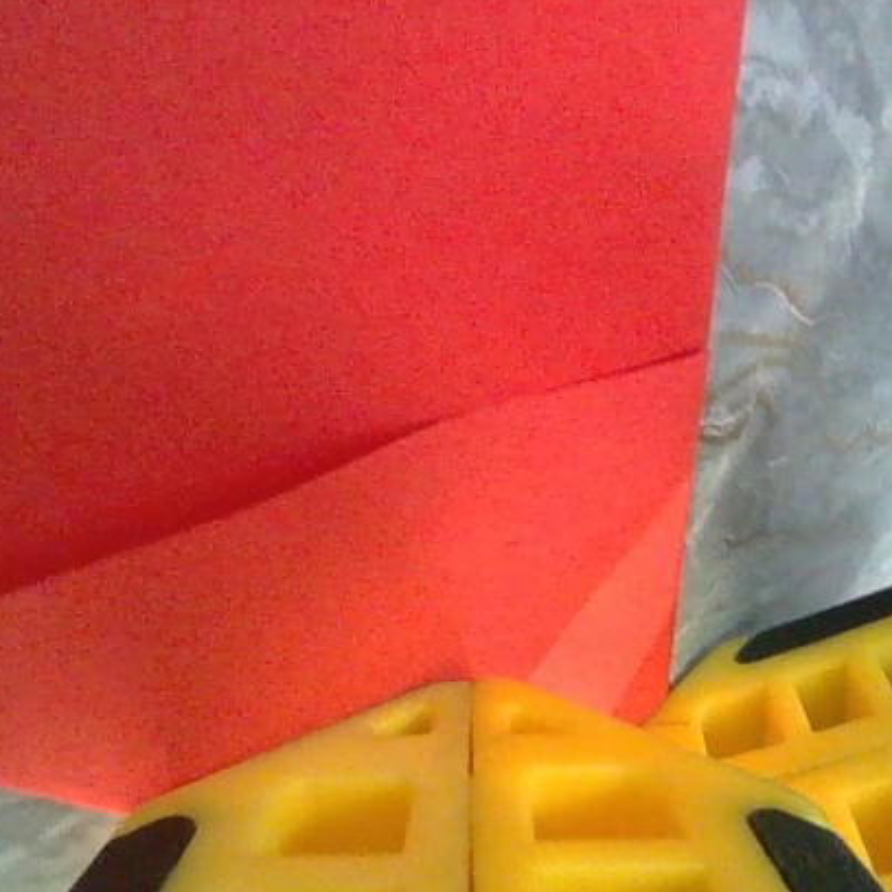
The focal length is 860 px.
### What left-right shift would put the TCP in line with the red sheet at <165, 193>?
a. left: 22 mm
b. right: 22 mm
a. left: 22 mm

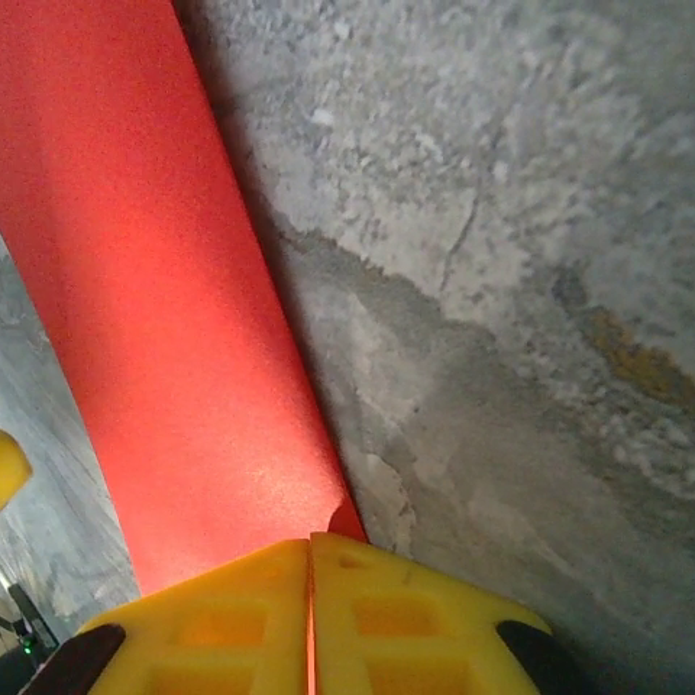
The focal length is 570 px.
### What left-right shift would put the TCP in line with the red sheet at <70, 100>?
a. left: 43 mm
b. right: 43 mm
a. left: 43 mm

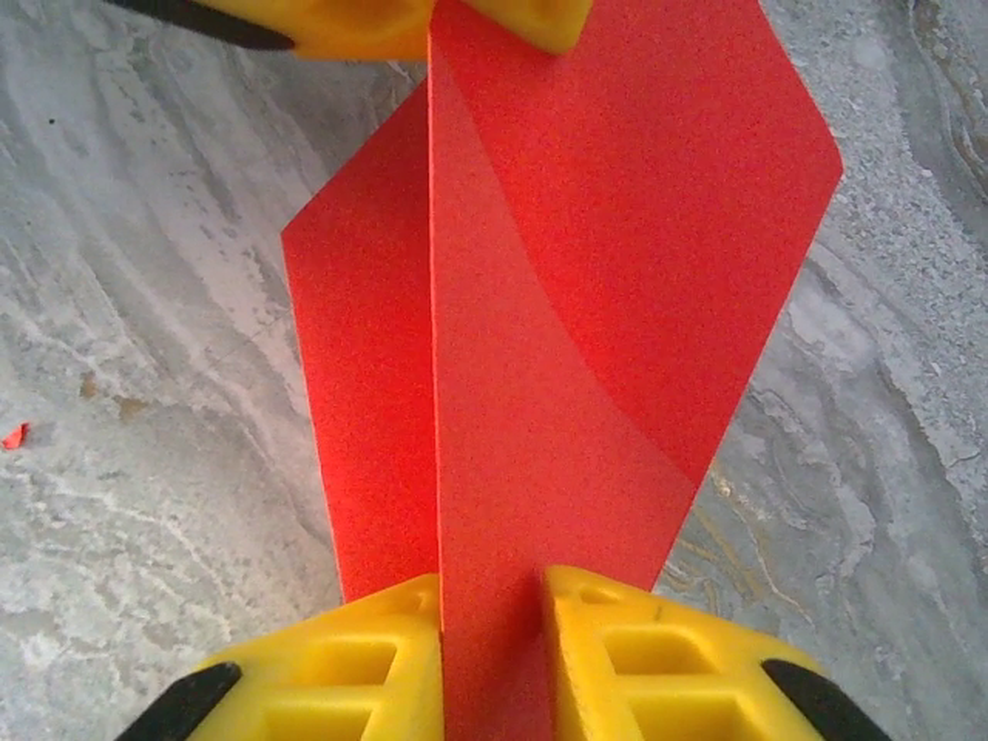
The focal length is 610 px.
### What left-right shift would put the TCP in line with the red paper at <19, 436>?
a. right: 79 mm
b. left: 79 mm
b. left: 79 mm

